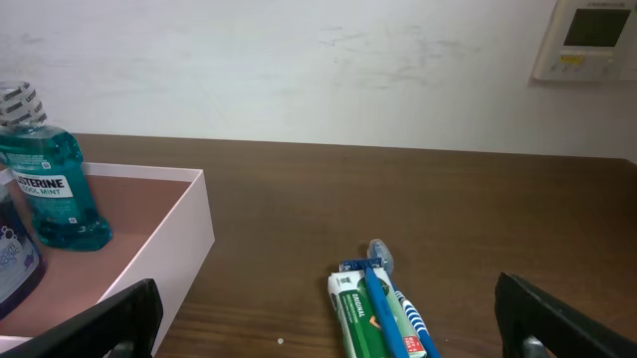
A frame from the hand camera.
Along the tool axis, the teal mouthwash bottle at pixel 41,153 sits beyond the tool tip by 0.194m.
Compared with the fingertips, the teal mouthwash bottle at pixel 41,153 sits off to the side by 0.246m left.
